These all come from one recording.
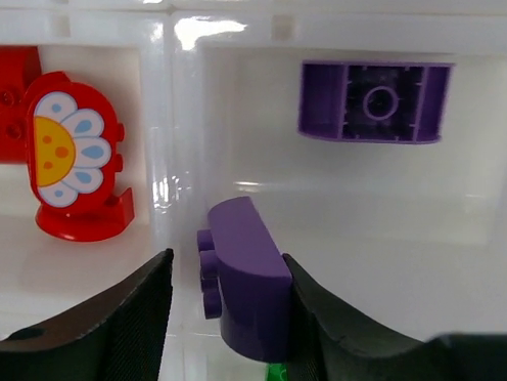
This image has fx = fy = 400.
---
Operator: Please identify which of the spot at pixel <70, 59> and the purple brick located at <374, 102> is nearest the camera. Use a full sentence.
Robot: Of the spot at pixel <70, 59> and the purple brick located at <374, 102>, nearest the camera position is the purple brick located at <374, 102>.
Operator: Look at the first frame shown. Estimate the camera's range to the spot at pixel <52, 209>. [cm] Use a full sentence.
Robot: Relative to the camera, the spot at pixel <52, 209> sits at a depth of 19.0 centimeters.
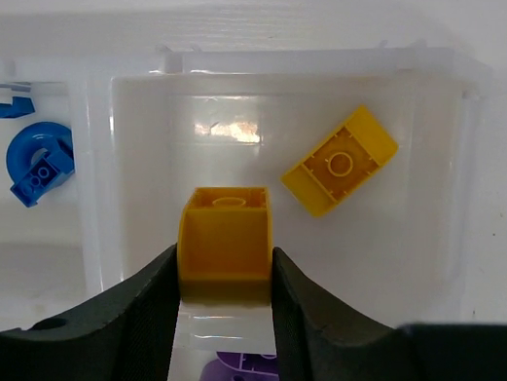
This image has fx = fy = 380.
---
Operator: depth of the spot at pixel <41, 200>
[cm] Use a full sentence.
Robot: The picture puts the spot at pixel <41, 200> at a depth of 24.5 centimeters.
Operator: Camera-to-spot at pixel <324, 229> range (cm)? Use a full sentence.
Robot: The camera is separated from the spot at pixel <324, 229> by 23.5 centimeters.
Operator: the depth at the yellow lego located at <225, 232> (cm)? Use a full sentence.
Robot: The distance from the camera to the yellow lego located at <225, 232> comes out to 13.6 centimeters.
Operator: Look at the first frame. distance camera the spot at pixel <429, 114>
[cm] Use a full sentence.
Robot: The distance from the camera to the spot at pixel <429, 114> is 15.8 centimeters.
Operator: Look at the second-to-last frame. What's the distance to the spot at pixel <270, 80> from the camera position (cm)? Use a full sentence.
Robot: The camera sees the spot at pixel <270, 80> at a depth of 20.2 centimeters.
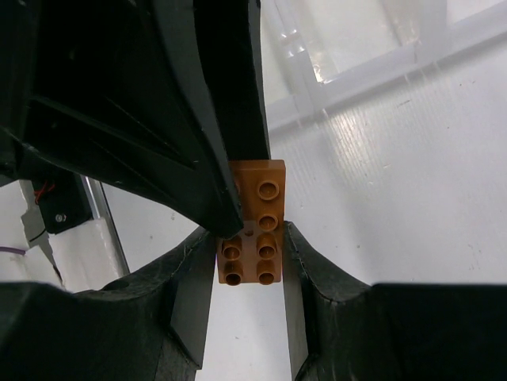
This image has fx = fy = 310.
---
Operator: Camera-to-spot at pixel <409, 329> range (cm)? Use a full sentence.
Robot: Measured from the camera, the spot at pixel <409, 329> is 3.1 centimeters away.
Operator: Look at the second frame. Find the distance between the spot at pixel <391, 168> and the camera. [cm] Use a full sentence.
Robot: Seen from the camera, the spot at pixel <391, 168> lies at a depth of 22.6 centimeters.
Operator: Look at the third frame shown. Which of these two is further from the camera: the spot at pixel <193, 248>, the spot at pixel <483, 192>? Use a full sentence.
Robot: Out of the spot at pixel <193, 248> and the spot at pixel <483, 192>, the one further from the camera is the spot at pixel <483, 192>.
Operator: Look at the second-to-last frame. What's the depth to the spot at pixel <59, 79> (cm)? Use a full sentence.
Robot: Relative to the camera, the spot at pixel <59, 79> sits at a depth of 15.6 centimeters.
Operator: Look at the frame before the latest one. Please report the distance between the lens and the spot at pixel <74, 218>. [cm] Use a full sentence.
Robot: Relative to the camera, the spot at pixel <74, 218> sits at a depth of 24.6 centimeters.
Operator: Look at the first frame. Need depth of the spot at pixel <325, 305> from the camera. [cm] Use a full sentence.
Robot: The depth of the spot at pixel <325, 305> is 9.4 centimeters.
